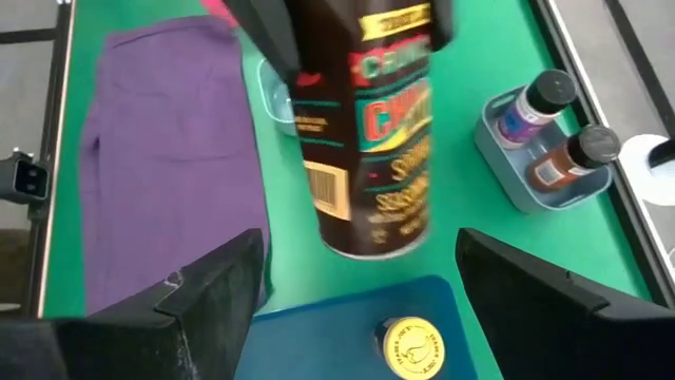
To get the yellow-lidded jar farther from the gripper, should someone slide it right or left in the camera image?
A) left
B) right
B
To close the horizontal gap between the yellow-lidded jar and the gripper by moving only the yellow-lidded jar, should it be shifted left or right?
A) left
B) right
A
